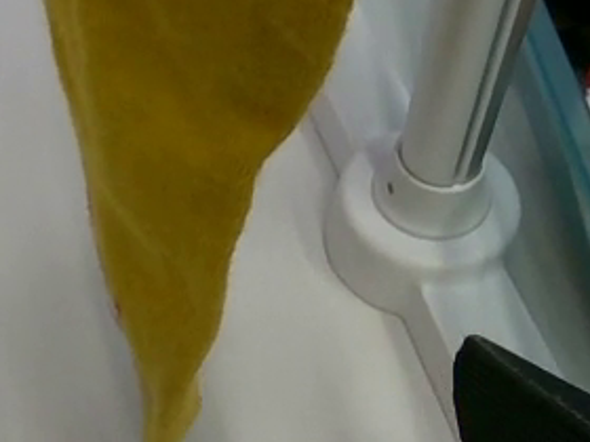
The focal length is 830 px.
**Tell me the distance from the camera to the spot at pixel column 483, row 276.**
around 24.9 centimetres

**Need the closer of the spot at pixel column 392, row 68 and the spot at pixel column 43, row 283 to the camera.**
the spot at pixel column 43, row 283

**Camera-wise, the spot at pixel column 559, row 407 or the spot at pixel column 298, row 369, which is closer?**
the spot at pixel column 559, row 407

